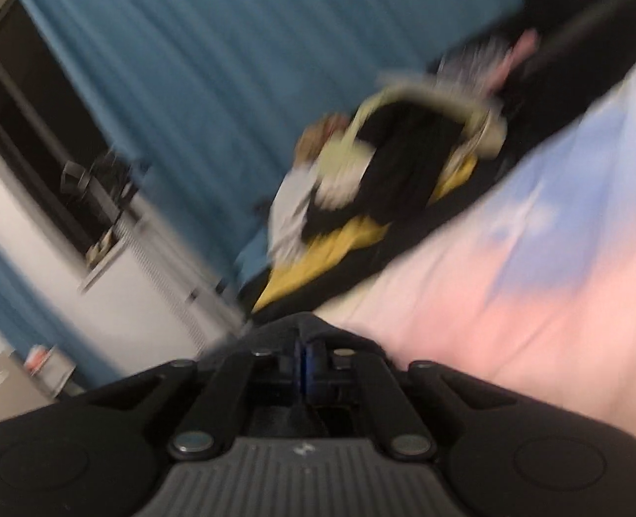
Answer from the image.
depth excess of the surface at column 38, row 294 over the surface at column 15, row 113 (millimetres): 337
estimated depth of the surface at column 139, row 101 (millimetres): 958
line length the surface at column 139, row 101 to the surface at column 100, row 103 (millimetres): 149
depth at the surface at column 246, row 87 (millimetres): 980
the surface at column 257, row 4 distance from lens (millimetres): 882
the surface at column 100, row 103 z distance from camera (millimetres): 953
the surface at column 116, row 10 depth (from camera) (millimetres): 829
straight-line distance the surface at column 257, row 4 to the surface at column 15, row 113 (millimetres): 1195
